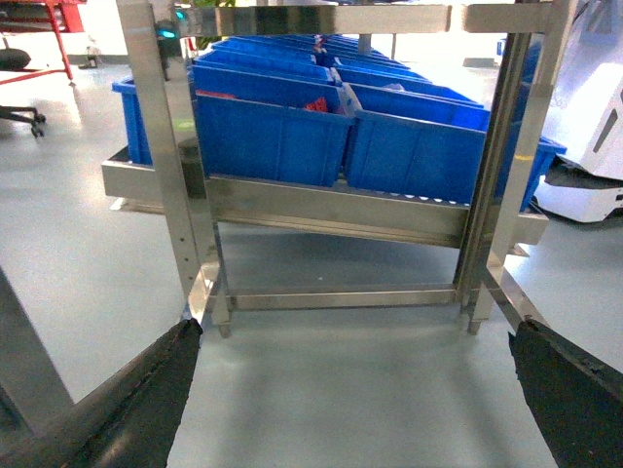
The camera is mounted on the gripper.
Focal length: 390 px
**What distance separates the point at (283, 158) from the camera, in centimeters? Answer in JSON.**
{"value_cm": 84.0}

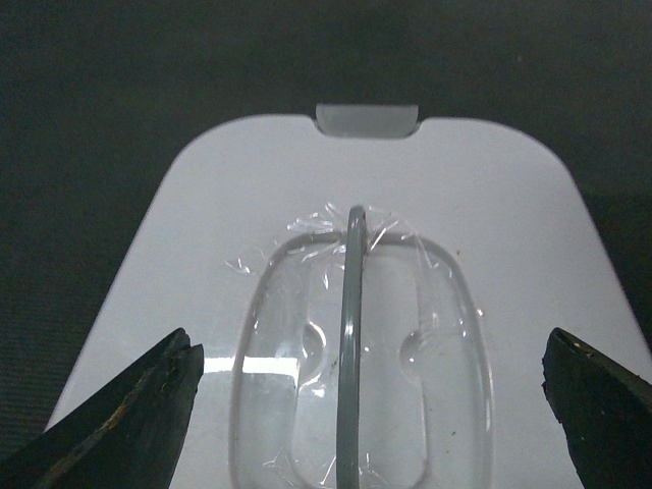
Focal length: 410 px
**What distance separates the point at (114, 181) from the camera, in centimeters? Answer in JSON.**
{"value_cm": 25.9}

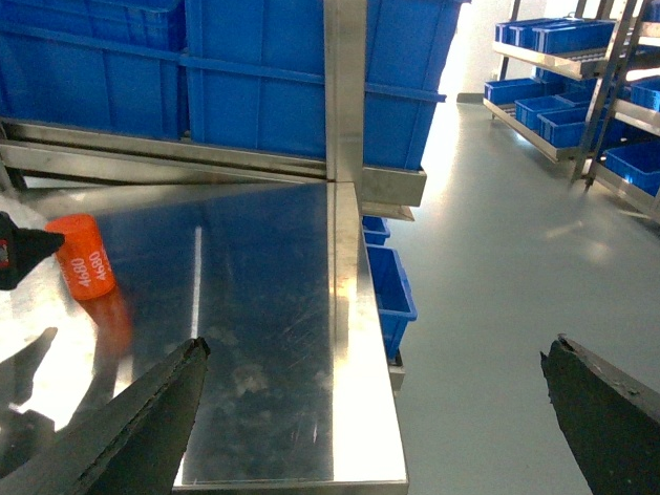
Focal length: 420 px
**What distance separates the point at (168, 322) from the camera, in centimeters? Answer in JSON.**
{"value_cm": 43.1}

